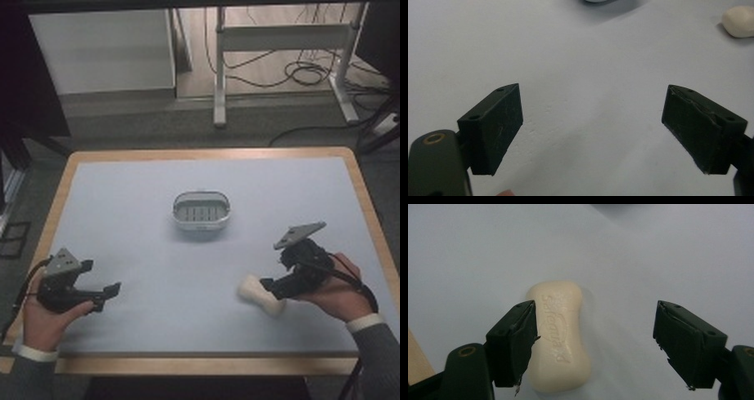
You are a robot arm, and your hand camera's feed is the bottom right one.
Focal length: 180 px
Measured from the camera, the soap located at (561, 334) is 13.7 cm away.
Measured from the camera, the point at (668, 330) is 8.2 cm away.
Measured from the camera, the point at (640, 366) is 16.2 cm away.
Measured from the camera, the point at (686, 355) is 7.1 cm away.
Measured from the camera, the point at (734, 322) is 18.0 cm away.
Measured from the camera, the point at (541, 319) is 14.0 cm away.
